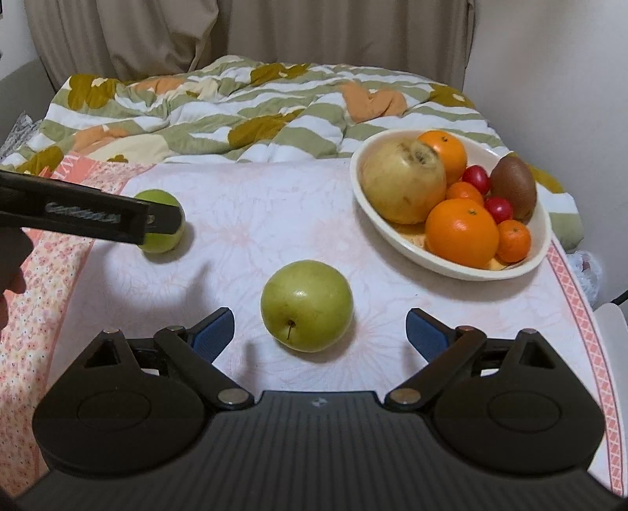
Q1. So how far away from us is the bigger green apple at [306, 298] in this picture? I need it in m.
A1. 0.154 m.

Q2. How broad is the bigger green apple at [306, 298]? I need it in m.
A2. 0.052 m.

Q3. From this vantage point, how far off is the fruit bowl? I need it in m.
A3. 0.219 m.

